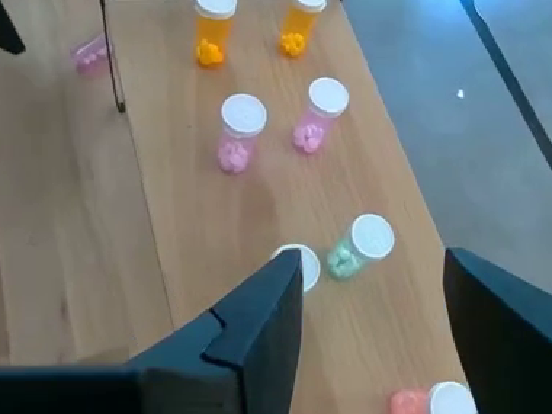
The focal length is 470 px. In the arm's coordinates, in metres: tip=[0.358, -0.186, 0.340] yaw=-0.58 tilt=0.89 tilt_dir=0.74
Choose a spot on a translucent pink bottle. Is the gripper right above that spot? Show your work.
Translucent pink bottle: at (329, 96)
Spot straight below the gripper: (226, 392)
Offset right in the picture ~ 0.024 m
Offset up in the picture ~ 0.158 m
Picture right, in the arm's axes = (cos(yaw), sin(yaw)) = (cos(-0.58), sin(-0.58)) = (0.836, -0.548)
Picture up, in the arm's axes = (-sin(yaw), cos(yaw)) = (0.548, 0.836)
Move = offset right * picture right + offset up * picture up = 0.024 * (0.836, -0.548) + 0.158 * (0.548, 0.836) = (0.107, 0.119) m
New position = tip + move = (0.358, -0.186) + (0.107, 0.119) = (0.465, -0.067) m
Length of the move = sqrt(0.107**2 + 0.119**2) = 0.160 m
Lined up (within 0.02 m)? 0.160 >= 0.02, so no
